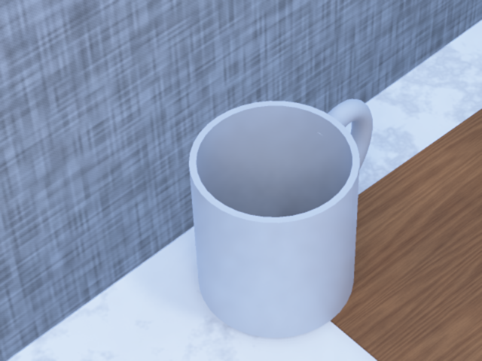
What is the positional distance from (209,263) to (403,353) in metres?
0.094

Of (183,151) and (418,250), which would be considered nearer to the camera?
(418,250)

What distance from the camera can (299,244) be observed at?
0.554m

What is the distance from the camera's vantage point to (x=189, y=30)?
34.43 inches

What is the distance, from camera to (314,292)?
581 mm

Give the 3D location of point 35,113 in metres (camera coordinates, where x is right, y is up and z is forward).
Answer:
(-0.124, 0.040, 0.811)

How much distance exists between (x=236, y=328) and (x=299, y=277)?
0.048 m

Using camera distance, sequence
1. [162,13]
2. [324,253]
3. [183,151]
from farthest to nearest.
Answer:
1. [183,151]
2. [162,13]
3. [324,253]

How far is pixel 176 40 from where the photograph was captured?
871mm

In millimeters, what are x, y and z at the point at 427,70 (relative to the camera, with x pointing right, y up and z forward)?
(99, 59, 719)

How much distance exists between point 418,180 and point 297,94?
358 mm

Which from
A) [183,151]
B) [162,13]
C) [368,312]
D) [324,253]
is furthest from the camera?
[183,151]

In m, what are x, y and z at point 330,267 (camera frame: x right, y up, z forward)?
(0.038, -0.037, 0.576)

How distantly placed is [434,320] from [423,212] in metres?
0.065

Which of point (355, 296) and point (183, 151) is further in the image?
point (183, 151)

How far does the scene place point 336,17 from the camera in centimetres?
99.2

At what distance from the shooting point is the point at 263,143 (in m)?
0.606

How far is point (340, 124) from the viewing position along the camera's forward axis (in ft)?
1.903

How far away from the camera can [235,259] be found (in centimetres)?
56.6

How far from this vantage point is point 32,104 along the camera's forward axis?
2.639 feet

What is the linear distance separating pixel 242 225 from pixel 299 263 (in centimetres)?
3.3

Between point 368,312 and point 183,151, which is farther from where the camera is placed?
point 183,151

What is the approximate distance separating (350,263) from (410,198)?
0.241 feet
